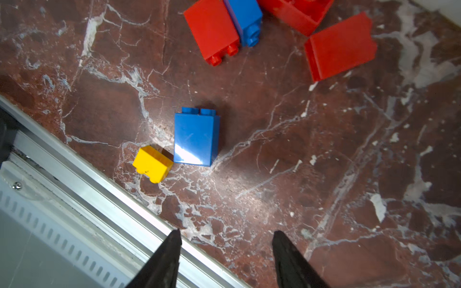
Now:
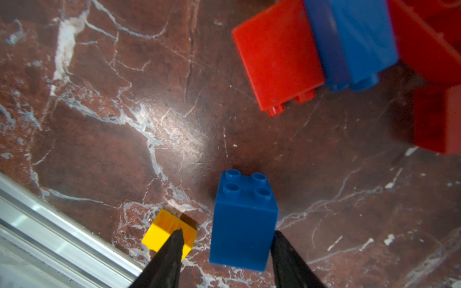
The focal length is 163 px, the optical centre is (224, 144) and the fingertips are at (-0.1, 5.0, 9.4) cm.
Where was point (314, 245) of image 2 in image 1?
[259, 169]
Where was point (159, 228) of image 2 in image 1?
[145, 152]
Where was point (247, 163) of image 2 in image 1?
[204, 104]
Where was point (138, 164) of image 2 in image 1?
[132, 111]
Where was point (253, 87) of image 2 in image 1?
[198, 44]
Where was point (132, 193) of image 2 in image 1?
[128, 134]
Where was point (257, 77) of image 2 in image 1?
[199, 38]
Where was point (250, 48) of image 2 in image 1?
[194, 20]
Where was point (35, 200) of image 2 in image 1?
[61, 145]
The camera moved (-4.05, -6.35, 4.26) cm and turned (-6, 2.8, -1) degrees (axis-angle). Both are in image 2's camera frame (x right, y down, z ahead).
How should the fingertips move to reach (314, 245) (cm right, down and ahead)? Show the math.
Same point in image 1: (259, 169)
Lens distortion: small
Corrected for the turn = (259, 169) rotated by (6, -2.8, 1) degrees = (250, 152)
Parallax in y = 152 - 245 = -93 px
Pixels from centre = 152 - 144 = 8 px
Depth = (focal length × move down - pixels from centre × move ahead) / parallax = (163 × (-6.35) - 8 × 4.26) / (-93) = (-1035.05 - 34.08) / (-93) = -1069.13 / (-93) = 11.5 cm
Right of the camera ≈ 6.3 cm
Down from the camera ≈ 6.7 cm
From the fingertips = (right, down, depth) - fingertips = (6.3, 6.7, 11.5) - (-0.1, 5.0, 9.4) = (6.4, 1.7, 2.1) cm
Would closing now pinch that exact spot? no
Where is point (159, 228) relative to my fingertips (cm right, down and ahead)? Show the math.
Same point in image 1: (145, 152)
Lens distortion: small
Corrected for the turn = (145, 152) rotated by (6, -2.8, 1) degrees = (135, 133)
Parallax in y = 133 - 228 = -95 px
Pixels from centre = 133 - 144 = -11 px
Depth = (focal length × move down - pixels from centre × move ahead) / parallax = (163 × (-6.35) - (-11) × 4.26) / (-95) = (-1035.05 - (-46.86)) / (-95) = -988.19 / (-95) = 10.4 cm
Right of the camera ≈ -4.2 cm
Down from the camera ≈ 5.1 cm
From the fingertips = (right, down, depth) - fingertips = (-4.2, 5.1, 10.4) - (-0.1, 5.0, 9.4) = (-4.1, 0.1, 1.0) cm
Would closing now pinch that exact spot? maybe
